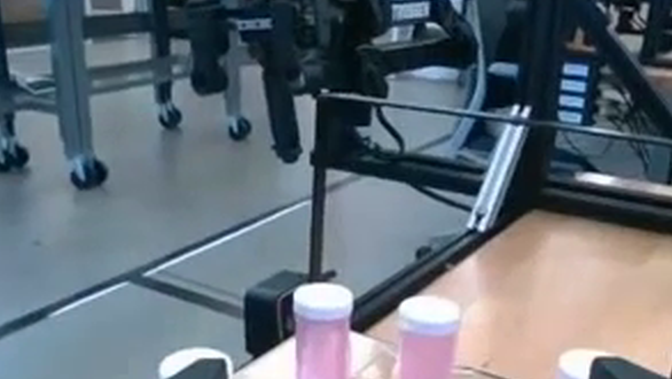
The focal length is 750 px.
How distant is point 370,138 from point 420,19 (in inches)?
8.85

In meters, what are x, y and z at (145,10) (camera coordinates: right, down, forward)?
(-1.017, -0.948, 4.136)

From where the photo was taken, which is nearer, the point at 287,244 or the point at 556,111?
the point at 556,111

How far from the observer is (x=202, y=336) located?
207.7 cm

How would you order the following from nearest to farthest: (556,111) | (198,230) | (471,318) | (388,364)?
(388,364)
(471,318)
(556,111)
(198,230)

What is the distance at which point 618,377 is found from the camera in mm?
99

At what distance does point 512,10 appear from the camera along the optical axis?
2.23 metres

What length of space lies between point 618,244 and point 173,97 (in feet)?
15.53

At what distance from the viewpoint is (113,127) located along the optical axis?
4598mm

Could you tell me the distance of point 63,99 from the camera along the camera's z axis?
3.37 metres

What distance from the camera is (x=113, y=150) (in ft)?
13.28

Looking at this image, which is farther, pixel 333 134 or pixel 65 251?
pixel 65 251

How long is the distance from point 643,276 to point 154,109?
476.1cm

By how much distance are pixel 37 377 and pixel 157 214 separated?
128.8cm

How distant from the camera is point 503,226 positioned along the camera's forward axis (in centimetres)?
76.9

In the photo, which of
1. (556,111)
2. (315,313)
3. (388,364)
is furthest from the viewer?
(556,111)

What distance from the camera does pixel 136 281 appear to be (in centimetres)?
244.2

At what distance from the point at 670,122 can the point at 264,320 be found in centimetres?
48.2

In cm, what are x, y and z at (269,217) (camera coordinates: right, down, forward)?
(-27.1, 11.7, 308.3)

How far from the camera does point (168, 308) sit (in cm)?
223.4

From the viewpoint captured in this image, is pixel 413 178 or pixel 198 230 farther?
pixel 198 230

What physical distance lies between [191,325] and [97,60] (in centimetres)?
230.4

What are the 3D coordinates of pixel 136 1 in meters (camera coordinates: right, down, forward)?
(-1.057, -0.989, 4.107)
